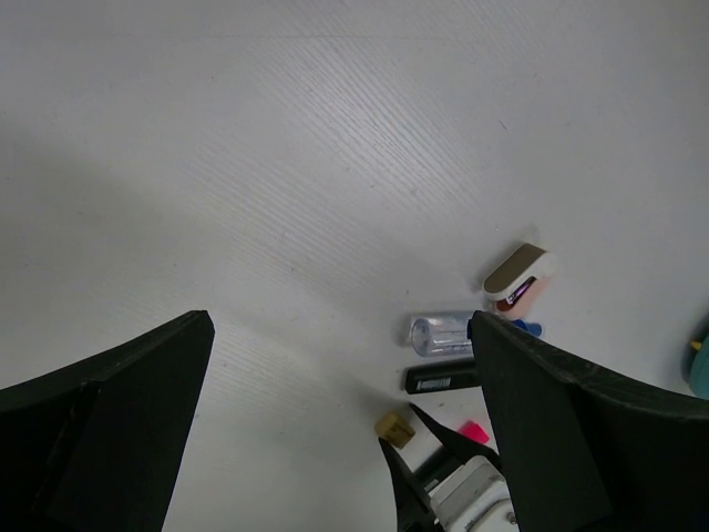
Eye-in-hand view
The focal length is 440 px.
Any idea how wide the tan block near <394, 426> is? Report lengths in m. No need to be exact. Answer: Approximately 0.03 meters.
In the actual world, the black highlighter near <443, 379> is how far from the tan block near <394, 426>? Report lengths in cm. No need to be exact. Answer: Somewhere around 6 centimeters.
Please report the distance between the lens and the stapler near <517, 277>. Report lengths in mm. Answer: I'd estimate 356 millimeters.
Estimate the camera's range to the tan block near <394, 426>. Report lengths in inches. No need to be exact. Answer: 15 inches, roughly.
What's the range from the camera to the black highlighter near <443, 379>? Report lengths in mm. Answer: Looks like 380 millimeters.
